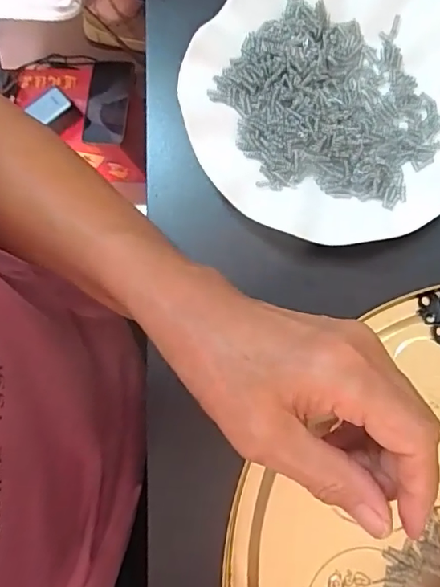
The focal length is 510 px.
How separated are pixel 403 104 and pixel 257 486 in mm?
239

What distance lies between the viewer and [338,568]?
274 millimetres

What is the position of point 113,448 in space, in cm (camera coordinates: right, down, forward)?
(-7.0, 10.6, 38.4)

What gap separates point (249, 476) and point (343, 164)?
184 mm

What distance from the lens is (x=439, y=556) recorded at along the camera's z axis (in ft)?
0.876

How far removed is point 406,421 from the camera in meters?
0.189

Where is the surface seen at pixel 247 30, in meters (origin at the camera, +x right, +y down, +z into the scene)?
(0.018, -0.165, 0.304)

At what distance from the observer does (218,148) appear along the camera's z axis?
29.8 cm

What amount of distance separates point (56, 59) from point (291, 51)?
88.3 cm

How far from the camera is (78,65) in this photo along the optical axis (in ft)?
3.312

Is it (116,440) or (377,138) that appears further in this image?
(116,440)

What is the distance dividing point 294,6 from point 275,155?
101mm

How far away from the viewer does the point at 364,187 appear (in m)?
0.286

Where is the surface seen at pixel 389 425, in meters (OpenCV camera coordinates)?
(0.065, 0.050, 0.191)

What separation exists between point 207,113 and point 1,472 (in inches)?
8.42

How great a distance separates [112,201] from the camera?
0.294 metres

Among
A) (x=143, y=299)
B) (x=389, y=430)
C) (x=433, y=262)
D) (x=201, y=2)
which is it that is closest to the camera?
(x=389, y=430)

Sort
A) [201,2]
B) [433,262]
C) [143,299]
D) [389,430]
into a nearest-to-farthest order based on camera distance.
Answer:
1. [389,430]
2. [143,299]
3. [433,262]
4. [201,2]

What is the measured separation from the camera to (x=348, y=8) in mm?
306

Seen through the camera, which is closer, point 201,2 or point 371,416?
point 371,416

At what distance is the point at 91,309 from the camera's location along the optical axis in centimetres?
42.5

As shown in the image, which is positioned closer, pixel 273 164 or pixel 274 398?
pixel 274 398

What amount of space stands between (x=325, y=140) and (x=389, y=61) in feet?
0.239
